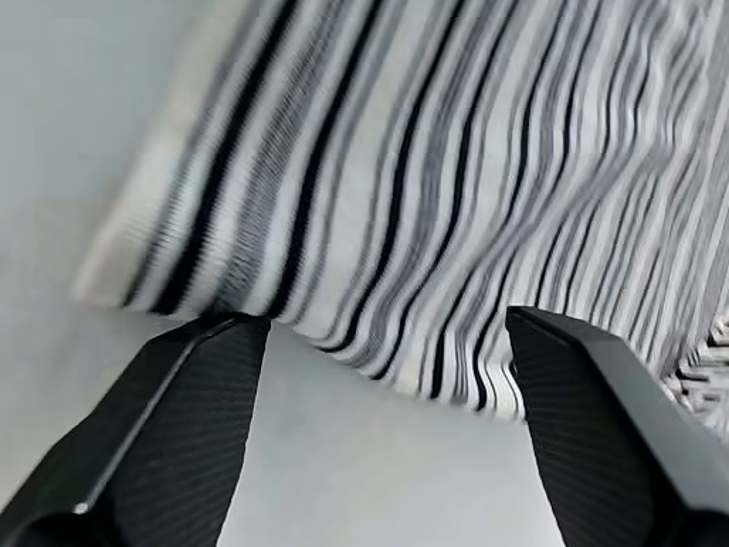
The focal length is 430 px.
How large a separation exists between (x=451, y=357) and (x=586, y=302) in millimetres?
73

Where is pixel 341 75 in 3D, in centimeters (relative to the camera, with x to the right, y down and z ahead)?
(-0.5, -4.0, 9.0)

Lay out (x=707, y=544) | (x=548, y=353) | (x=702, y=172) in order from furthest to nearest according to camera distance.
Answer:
1. (x=702, y=172)
2. (x=548, y=353)
3. (x=707, y=544)

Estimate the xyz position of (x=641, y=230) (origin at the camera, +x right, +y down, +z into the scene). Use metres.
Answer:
(0.119, -0.019, 0.178)

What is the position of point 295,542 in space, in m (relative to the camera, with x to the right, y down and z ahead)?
(-0.019, 0.073, 0.115)

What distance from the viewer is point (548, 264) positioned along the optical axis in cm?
14.7

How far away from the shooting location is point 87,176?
3.16 inches

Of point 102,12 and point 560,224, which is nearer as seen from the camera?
point 102,12

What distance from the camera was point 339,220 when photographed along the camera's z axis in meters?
0.095

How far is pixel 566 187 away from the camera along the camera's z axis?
0.135 m

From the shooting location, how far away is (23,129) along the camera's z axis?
79 millimetres

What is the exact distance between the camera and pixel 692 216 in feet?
0.667

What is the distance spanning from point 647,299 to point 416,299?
140 mm

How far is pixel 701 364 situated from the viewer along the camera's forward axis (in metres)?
0.231

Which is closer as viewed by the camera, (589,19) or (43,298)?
(43,298)

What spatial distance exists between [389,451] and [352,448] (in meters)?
0.014

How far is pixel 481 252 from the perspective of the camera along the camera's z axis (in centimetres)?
12.2

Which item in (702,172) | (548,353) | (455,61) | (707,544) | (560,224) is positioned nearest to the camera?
(707,544)

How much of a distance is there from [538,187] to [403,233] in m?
0.050

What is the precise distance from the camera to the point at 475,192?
4.46 inches

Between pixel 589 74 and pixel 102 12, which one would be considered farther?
pixel 589 74

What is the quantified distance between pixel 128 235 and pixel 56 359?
27mm

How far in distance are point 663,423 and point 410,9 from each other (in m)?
0.091
